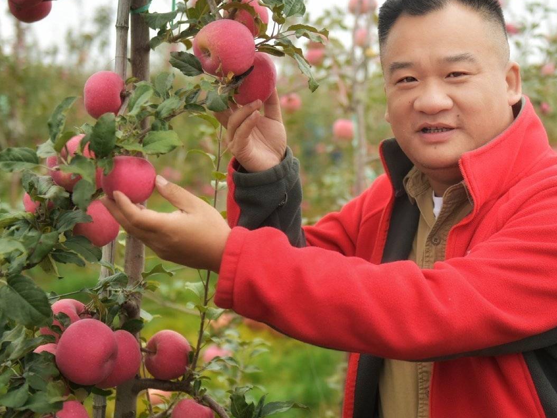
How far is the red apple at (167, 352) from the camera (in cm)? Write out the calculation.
Opposite edges: (167, 329), (167, 380)
Actual size: about 9.2 cm
Size in pixels = 380 - 329 = 51 px
Focal length: about 700 px
Distance = focal length * actual size / size in pixels = 700 * 9.2 / 51 = 126.3 cm
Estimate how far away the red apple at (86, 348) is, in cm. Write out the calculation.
Opposite edges: (86, 318), (86, 385)
Actual size: about 9.7 cm
Size in pixels = 385 - 318 = 67 px
Distance = focal length * actual size / size in pixels = 700 * 9.7 / 67 = 101.3 cm
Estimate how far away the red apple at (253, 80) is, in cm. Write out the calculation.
Opposite edges: (266, 53), (239, 105)
Actual size: about 9.3 cm
Size in pixels = sqrt((266 - 239)^2 + (105 - 53)^2) = 59 px
Distance = focal length * actual size / size in pixels = 700 * 9.3 / 59 = 110.3 cm
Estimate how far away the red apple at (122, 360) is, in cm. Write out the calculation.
Opposite edges: (124, 330), (107, 388)
Actual size: about 9.6 cm
Size in pixels = sqrt((124 - 107)^2 + (388 - 330)^2) = 60 px
Distance = focal length * actual size / size in pixels = 700 * 9.6 / 60 = 112.0 cm
